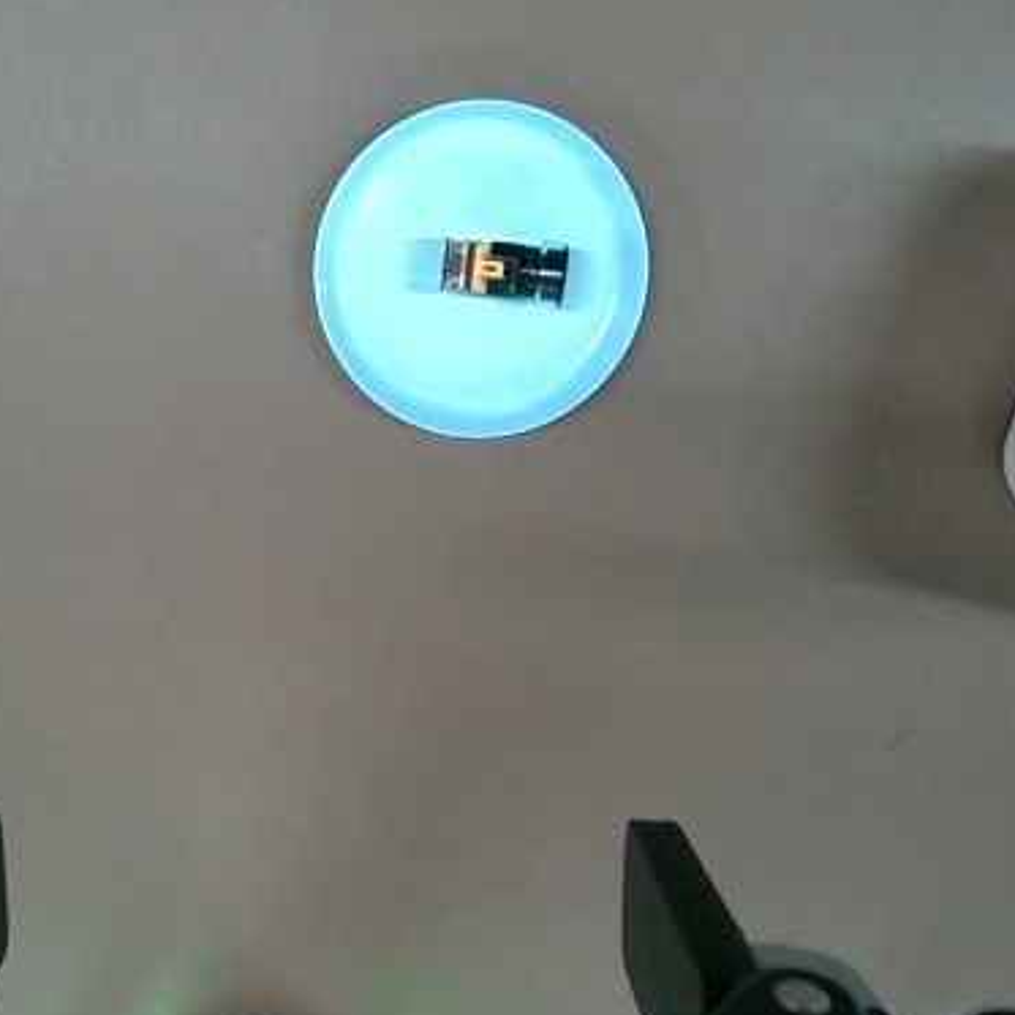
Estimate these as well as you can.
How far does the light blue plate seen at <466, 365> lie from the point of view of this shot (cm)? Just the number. 60.9
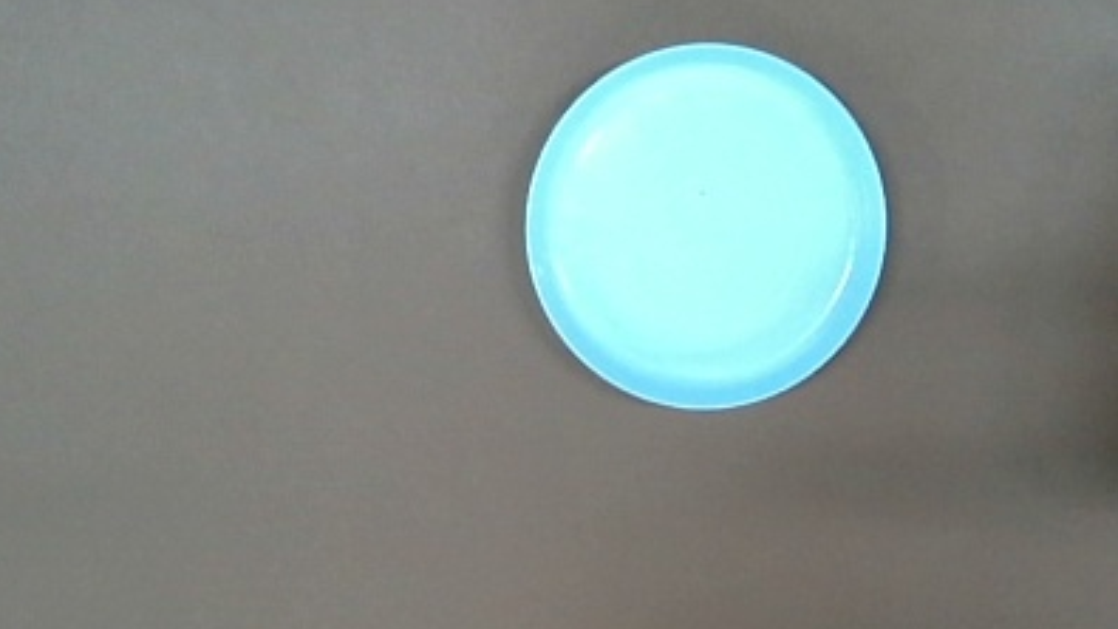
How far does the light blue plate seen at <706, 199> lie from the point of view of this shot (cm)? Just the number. 56.7
